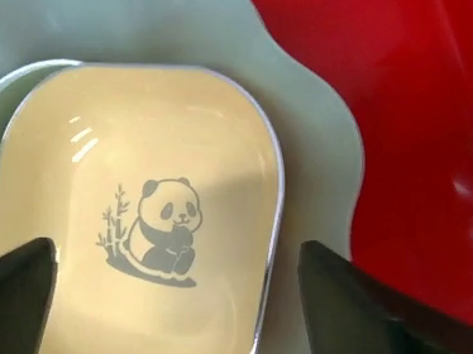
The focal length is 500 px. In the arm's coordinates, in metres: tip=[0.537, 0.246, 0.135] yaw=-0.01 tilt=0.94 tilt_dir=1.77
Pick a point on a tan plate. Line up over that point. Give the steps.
Tan plate: at (146, 167)
Spot straight below the gripper: (222, 240)
Gap right in the picture ≈ -0.037 m
Gap up in the picture ≈ 0.033 m
Picture right, in the arm's axes = (cos(yaw), sin(yaw)) = (cos(-0.01), sin(-0.01)) = (1.000, -0.010)
Picture up, in the arm's axes = (-sin(yaw), cos(yaw)) = (0.010, 1.000)
Move = gap right × picture right + gap up × picture up = -0.037 × (1.000, -0.010) + 0.033 × (0.010, 1.000) = (-0.037, 0.033) m
Target = tip + move = (0.537, 0.246) + (-0.037, 0.033) = (0.500, 0.279) m
Distance to move = √((-0.037)² + 0.033²) = 0.050 m
Lined up to begin with (within 0.02 m)? 0.050 ≥ 0.02, so no
